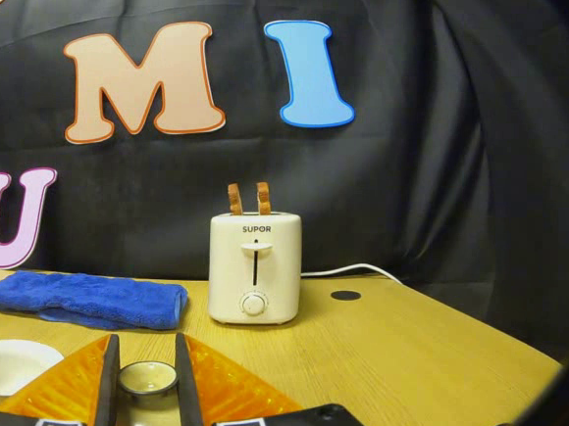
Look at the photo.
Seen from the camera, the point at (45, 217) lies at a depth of 627 millimeters.
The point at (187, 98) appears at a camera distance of 635 millimeters.
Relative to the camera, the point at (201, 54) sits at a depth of 629 millimeters.
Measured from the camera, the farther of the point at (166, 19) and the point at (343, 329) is the point at (166, 19).
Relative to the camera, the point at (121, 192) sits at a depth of 646 millimeters.
